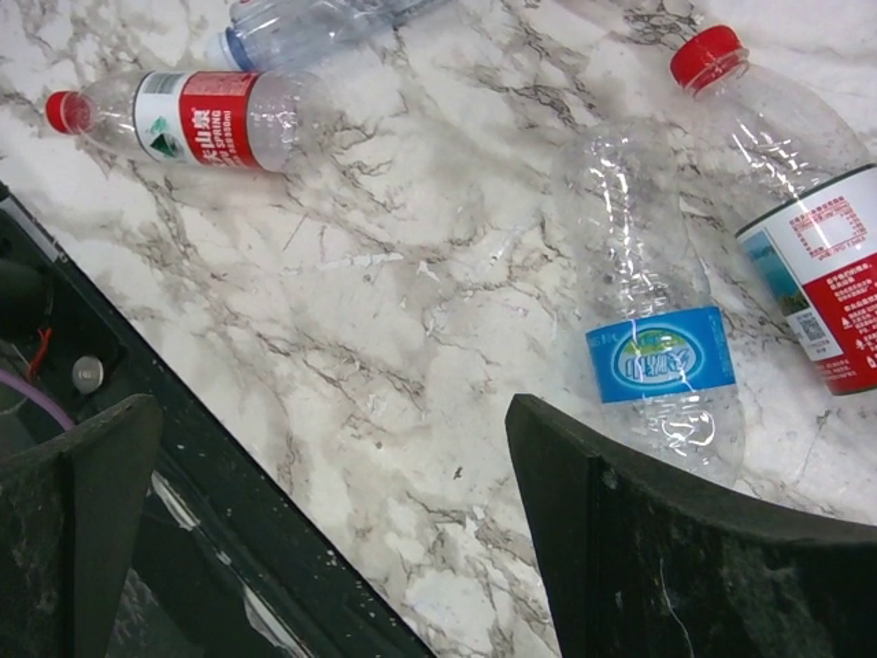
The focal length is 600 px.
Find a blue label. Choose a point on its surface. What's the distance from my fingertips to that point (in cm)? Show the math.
Where the fingertips would meet: at (329, 406), depth ≈ 14.9 cm
Blue label: at (661, 355), depth ≈ 28.3 cm
Forward = object depth - fingertip depth = 28.3 - 14.9 = 13.4 cm
Right of the fingertips ≈ 15.2 cm
Down from the fingertips ≈ -0.8 cm
Distance = √(forward² + right² + down²) = √(13.4² + 15.2² + (-0.8)²) = 20.3 cm
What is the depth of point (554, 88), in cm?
37.0
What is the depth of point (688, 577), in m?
0.069
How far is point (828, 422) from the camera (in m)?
0.307
